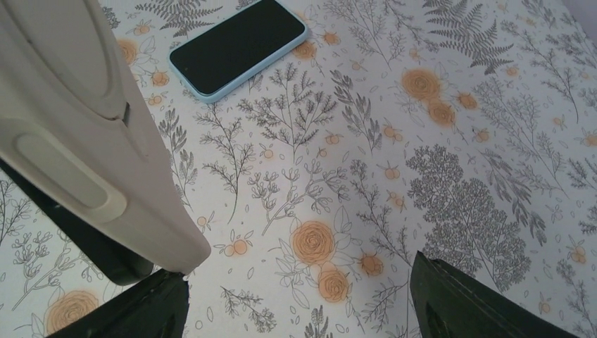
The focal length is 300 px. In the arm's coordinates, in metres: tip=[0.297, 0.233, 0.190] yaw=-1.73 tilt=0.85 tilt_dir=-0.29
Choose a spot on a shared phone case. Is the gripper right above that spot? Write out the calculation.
Shared phone case: at (216, 96)
Spot straight below the gripper: (278, 292)
Offset right in the picture ≈ -0.070 m
Offset up in the picture ≈ 0.185 m
Picture right, in the arm's axes = (cos(yaw), sin(yaw)) = (cos(-1.73), sin(-1.73)) = (-0.159, -0.987)
Picture up, in the arm's axes = (-sin(yaw), cos(yaw)) = (0.987, -0.159)
Move = offset right × picture right + offset up × picture up = -0.070 × (-0.159, -0.987) + 0.185 × (0.987, -0.159) = (0.194, 0.040) m
Goal = tip + move = (0.297, 0.233) + (0.194, 0.040) = (0.491, 0.273) m
Distance to move = √(0.194² + 0.040²) = 0.198 m
Lined up (within 0.02 m)? 0.198 ≥ 0.02, so no
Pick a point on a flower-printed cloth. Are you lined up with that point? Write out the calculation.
Flower-printed cloth: at (403, 144)
Spot straight below the gripper: (278, 292)
Offset right in the picture ≈ 0.126 m
Offset up in the picture ≈ 0.146 m
Picture right, in the arm's axes = (cos(yaw), sin(yaw)) = (cos(-1.73), sin(-1.73)) = (-0.159, -0.987)
Picture up, in the arm's axes = (-sin(yaw), cos(yaw)) = (0.987, -0.159)
Move = offset right × picture right + offset up × picture up = 0.126 × (-0.159, -0.987) + 0.146 × (0.987, -0.159) = (0.124, -0.148) m
Goal = tip + move = (0.297, 0.233) + (0.124, -0.148) = (0.421, 0.085) m
Distance to move = √(0.124² + (-0.148)²) = 0.193 m
Lined up (within 0.02 m)? 0.193 ≥ 0.02, so no
